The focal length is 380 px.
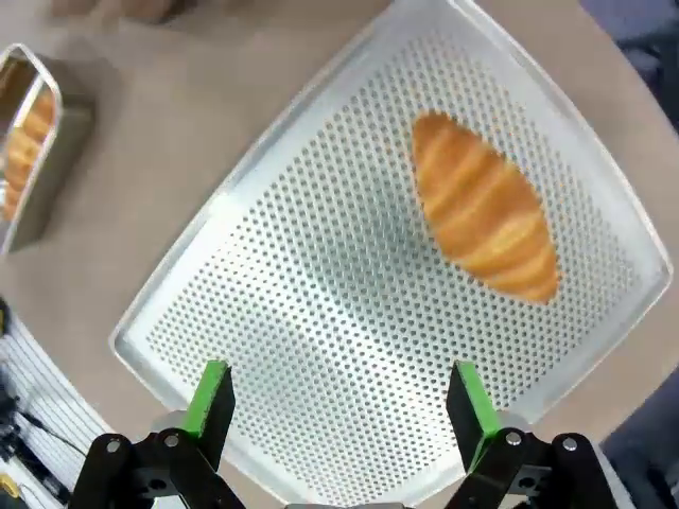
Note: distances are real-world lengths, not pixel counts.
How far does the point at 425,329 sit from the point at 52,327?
1.228 ft

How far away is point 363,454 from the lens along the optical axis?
1.013 feet

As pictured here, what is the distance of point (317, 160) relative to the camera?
262mm

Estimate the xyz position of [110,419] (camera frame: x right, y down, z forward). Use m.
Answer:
(-0.249, 0.171, 0.340)

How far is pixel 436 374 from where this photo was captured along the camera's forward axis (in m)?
0.285

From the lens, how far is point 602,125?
23.3 cm

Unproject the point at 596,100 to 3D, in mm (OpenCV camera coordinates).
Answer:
(196, -124, 229)

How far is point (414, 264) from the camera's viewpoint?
10.67 inches

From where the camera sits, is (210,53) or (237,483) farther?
(237,483)

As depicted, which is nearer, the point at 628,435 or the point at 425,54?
the point at 425,54

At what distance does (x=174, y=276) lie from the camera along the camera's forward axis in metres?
0.292

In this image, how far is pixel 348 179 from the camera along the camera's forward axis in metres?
0.263

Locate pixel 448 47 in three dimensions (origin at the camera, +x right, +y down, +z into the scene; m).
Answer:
(0.076, -0.151, 0.234)

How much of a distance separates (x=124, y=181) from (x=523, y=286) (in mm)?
314

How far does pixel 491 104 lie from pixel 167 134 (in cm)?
24.4

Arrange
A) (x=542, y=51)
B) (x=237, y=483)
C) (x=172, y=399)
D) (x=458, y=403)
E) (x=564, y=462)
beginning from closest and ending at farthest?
(x=564, y=462), (x=458, y=403), (x=542, y=51), (x=172, y=399), (x=237, y=483)

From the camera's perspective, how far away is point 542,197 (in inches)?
9.85

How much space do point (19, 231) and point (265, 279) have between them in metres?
0.238

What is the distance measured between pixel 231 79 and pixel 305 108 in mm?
63

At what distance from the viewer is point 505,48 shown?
0.226 metres

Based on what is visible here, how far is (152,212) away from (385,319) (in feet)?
0.667

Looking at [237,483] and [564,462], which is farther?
[237,483]

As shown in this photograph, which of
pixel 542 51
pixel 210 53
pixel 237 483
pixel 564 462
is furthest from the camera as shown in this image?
pixel 237 483
